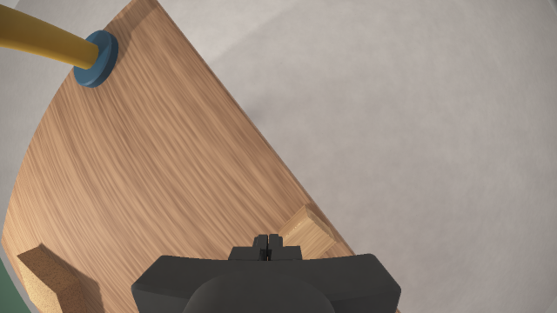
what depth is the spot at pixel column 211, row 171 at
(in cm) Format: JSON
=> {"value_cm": 25.7}
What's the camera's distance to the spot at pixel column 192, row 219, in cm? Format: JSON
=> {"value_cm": 26.2}
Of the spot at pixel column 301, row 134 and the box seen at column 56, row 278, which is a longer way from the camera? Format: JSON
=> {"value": "spot at pixel column 301, row 134"}
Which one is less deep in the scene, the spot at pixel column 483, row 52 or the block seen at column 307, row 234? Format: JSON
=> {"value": "block seen at column 307, row 234"}
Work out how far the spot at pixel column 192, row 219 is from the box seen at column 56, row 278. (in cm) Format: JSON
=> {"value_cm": 35.3}
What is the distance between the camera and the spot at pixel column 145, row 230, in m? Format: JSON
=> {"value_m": 0.266}
